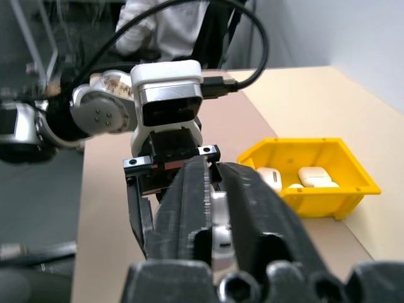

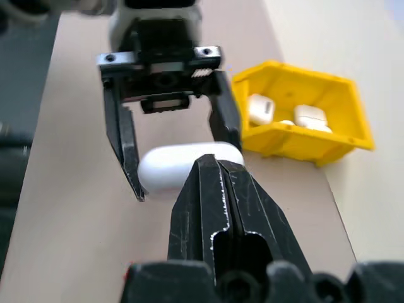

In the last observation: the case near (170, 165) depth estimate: 11.2 cm.
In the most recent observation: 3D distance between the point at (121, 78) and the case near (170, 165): 7.7 cm.
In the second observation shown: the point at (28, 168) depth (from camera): 28.2 cm.
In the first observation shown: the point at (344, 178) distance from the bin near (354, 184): 2.2 cm.
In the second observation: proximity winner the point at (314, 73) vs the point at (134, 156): The point at (134, 156).
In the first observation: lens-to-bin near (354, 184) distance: 37.4 cm.
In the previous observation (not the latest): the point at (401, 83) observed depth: 62.5 cm.
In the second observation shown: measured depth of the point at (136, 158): 14.0 cm.
